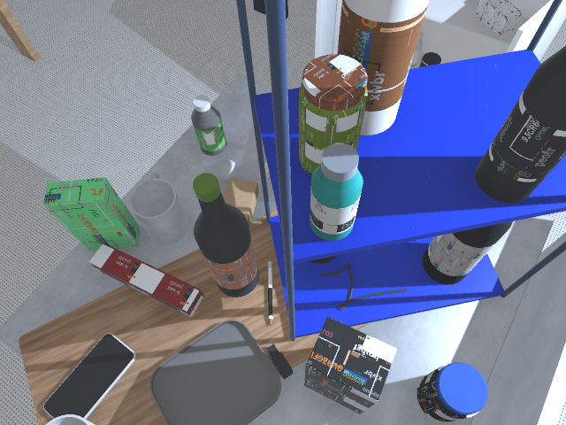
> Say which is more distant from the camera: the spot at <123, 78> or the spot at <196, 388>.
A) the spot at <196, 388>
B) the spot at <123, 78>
B
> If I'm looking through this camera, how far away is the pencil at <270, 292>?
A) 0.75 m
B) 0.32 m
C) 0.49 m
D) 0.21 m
A
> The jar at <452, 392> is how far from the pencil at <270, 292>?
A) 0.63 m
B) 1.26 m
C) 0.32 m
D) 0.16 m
C
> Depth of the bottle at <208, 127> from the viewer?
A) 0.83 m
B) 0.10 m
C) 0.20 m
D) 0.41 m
A
